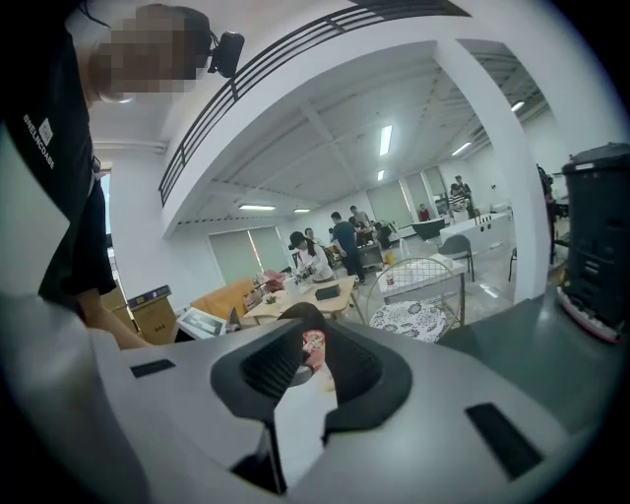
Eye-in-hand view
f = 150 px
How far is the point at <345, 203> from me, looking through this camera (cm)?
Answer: Roughly 493.5 cm.
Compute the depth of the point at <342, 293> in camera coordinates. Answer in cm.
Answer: Roughly 142.7 cm.
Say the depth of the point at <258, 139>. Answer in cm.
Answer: Roughly 161.8 cm.
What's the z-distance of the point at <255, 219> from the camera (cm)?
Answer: Roughly 515.6 cm.
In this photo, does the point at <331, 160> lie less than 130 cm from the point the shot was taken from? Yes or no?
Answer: No.
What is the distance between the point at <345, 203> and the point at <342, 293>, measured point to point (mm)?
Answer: Roughly 4096 mm.
